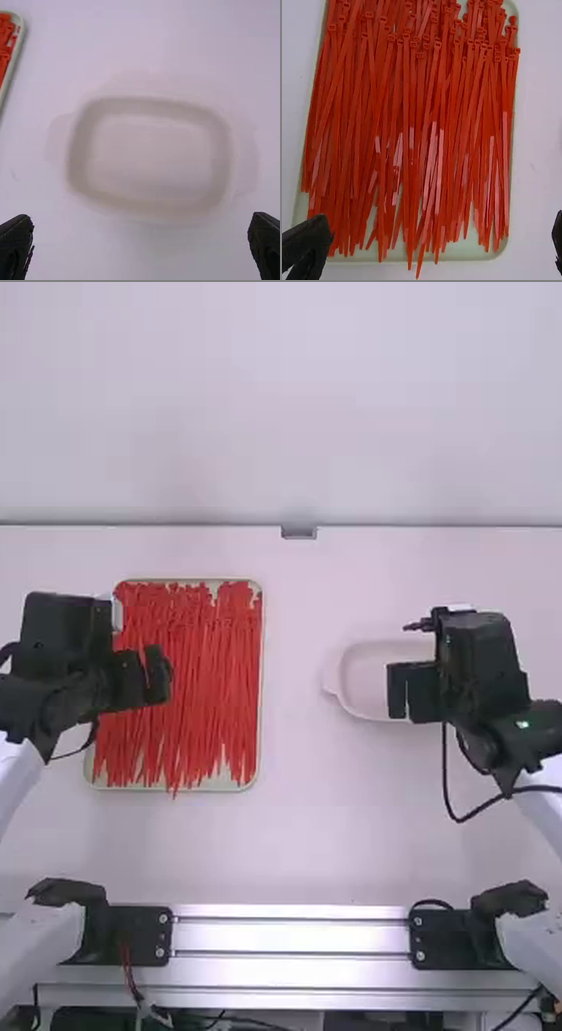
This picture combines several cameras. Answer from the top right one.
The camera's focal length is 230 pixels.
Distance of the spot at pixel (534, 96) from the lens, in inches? 13 in
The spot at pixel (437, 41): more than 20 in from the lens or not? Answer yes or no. no
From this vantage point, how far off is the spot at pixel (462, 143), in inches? 12 in
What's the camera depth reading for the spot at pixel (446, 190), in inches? 11 in
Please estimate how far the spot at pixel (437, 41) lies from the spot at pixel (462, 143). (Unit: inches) 5 in
